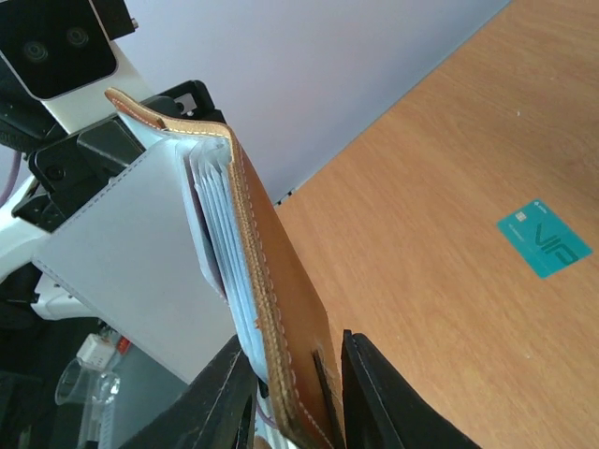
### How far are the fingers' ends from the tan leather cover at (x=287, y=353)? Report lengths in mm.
Estimated at 20 mm.

